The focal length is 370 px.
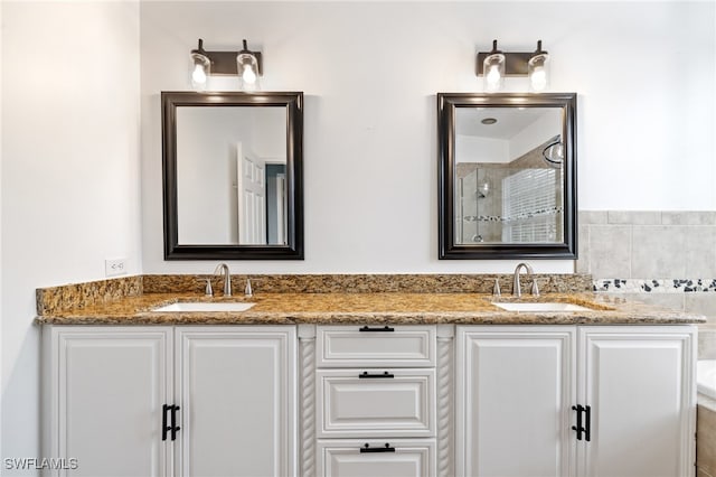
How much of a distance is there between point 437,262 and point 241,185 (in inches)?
44.6

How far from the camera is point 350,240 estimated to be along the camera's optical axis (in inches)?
79.7

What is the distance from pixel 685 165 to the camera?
6.64ft

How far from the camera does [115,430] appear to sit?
4.68ft

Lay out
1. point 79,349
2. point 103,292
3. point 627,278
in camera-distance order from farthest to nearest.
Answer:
point 627,278 > point 103,292 > point 79,349

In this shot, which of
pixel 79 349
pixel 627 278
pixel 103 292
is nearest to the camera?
pixel 79 349

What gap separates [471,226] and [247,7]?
1.69m

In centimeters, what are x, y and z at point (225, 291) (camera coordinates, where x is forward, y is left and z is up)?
(193, 68, -27)

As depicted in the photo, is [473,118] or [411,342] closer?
[411,342]

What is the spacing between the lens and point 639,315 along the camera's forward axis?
1445 mm

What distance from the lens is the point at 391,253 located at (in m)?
2.03

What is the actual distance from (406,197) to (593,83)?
1.19 metres

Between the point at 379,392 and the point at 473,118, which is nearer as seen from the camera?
the point at 379,392

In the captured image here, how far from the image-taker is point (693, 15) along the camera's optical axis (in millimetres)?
2045

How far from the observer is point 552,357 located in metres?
1.45

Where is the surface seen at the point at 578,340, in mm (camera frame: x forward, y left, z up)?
(1442, -852, -395)

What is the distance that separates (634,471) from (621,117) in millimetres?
1697

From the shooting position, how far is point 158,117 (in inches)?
79.4

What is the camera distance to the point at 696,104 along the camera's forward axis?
2.03 m

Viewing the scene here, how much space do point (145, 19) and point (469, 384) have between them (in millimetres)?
2424

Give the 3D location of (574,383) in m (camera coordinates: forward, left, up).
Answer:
(1.44, -0.83, -0.56)

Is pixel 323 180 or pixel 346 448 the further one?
pixel 323 180

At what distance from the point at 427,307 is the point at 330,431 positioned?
0.63 metres
